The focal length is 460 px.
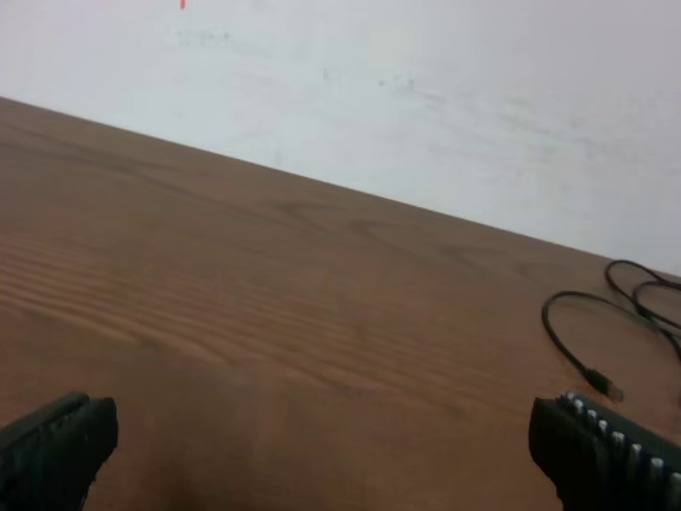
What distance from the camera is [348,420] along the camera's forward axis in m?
0.304

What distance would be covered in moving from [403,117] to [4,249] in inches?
17.31

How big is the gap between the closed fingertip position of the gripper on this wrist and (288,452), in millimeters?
199

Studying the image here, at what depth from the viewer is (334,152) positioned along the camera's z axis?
60.0 centimetres

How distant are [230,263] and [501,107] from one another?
0.379m

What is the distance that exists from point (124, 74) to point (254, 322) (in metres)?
0.394

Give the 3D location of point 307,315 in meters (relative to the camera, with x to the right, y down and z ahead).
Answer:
(-0.028, 0.050, 0.381)

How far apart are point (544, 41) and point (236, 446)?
1.721ft

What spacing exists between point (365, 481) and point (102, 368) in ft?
0.580

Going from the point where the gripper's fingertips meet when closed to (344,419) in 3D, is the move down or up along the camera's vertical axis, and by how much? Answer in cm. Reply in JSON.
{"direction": "down", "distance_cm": 7.4}

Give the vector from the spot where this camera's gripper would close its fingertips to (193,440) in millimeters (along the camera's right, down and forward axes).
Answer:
(-81, 73, 167)

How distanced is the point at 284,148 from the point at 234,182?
9.1cm

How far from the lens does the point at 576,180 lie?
60.9 cm

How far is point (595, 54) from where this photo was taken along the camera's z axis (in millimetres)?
529

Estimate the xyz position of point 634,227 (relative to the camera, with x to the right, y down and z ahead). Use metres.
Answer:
(0.404, -0.038, 0.640)

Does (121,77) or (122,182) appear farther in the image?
(121,77)

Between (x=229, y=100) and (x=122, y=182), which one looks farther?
(x=229, y=100)

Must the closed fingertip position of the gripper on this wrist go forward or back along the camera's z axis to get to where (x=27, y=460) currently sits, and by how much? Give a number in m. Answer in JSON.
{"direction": "back", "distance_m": 0.029}

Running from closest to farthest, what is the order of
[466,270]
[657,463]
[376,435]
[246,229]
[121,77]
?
[657,463], [376,435], [246,229], [466,270], [121,77]

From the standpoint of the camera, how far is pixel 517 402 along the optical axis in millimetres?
362

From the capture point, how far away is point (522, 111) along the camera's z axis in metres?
0.564

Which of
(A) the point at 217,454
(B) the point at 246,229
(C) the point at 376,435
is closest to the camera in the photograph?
(A) the point at 217,454

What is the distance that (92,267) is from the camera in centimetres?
35.8

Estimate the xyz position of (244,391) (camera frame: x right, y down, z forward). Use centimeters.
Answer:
(-6.3, 8.9, 30.1)

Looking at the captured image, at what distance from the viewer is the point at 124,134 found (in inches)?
22.78

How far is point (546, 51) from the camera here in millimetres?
529

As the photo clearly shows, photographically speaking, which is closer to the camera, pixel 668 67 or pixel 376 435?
pixel 376 435
